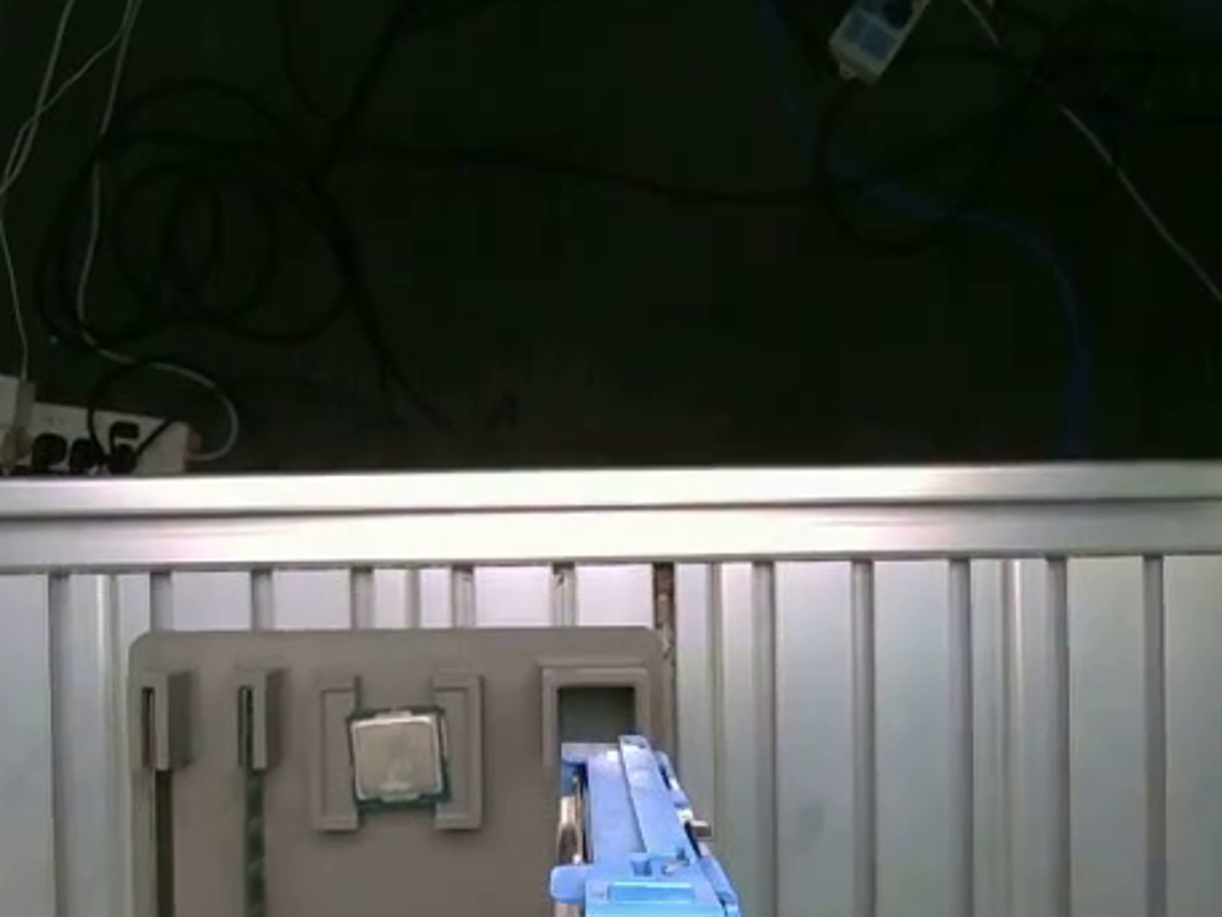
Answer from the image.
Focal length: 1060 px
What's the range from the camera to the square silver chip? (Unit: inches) 16 inches
